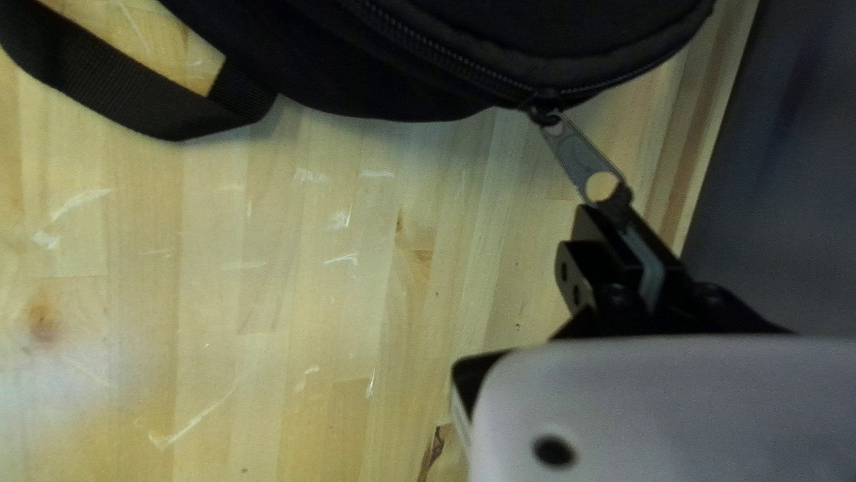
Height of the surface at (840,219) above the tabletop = 4.8 cm
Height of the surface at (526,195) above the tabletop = 0.0 cm
